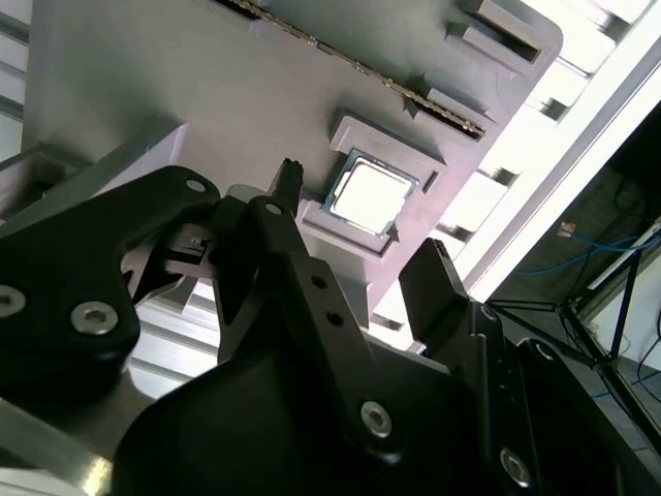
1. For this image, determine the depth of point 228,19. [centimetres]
17.8
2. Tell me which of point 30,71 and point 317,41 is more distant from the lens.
point 30,71
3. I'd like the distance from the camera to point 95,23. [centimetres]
18.1
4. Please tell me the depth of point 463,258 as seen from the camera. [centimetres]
24.8
